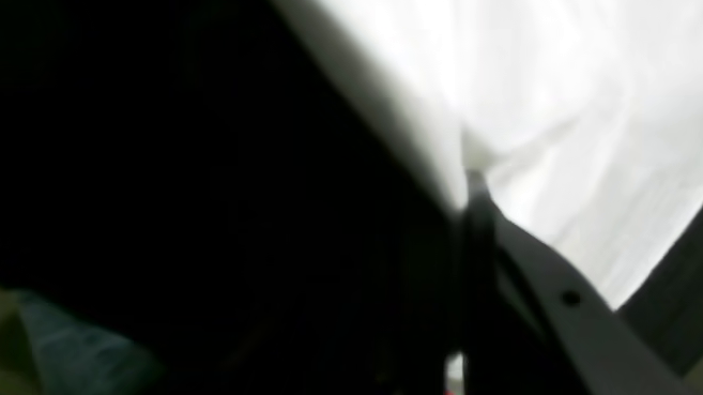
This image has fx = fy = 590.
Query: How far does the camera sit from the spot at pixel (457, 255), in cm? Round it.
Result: About 10 cm from the camera.
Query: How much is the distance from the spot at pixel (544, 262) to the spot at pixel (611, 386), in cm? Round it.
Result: 3 cm
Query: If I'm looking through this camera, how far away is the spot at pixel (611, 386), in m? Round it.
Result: Approximately 0.06 m.
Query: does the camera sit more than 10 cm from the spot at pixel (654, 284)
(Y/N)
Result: Y
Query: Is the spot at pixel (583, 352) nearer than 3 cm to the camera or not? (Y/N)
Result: N
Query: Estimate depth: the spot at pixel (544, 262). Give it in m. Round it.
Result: 0.09 m.
